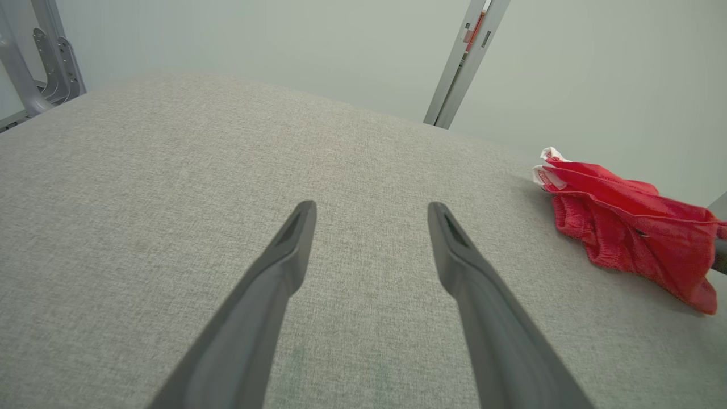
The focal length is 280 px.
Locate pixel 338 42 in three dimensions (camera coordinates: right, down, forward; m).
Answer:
(-0.060, -0.366, 0.656)

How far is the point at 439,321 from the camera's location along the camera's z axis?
0.18m

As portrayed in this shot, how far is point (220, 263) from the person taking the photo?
17.8 centimetres

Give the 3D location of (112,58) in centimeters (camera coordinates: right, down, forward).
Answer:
(-68.6, -37.3, 72.0)

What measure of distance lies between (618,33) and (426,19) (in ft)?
1.43

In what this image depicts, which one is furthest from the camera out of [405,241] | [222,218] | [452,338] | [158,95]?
[158,95]

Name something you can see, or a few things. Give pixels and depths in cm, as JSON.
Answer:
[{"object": "garment", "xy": [630, 226], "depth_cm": 25.1}, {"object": "grey upright post", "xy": [466, 57], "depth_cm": 66.0}]

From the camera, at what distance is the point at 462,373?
6.54 inches

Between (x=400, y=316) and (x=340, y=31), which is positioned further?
(x=340, y=31)

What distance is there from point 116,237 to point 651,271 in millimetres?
443

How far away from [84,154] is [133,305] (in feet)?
0.53

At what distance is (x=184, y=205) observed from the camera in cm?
20.5

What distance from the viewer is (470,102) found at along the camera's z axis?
0.72 meters

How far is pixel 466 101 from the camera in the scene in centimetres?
72.0

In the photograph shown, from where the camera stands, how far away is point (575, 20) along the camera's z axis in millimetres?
585

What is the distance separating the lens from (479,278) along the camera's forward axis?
0.235ft

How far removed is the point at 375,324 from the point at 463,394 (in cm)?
6.4

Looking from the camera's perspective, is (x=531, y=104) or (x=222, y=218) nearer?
(x=222, y=218)
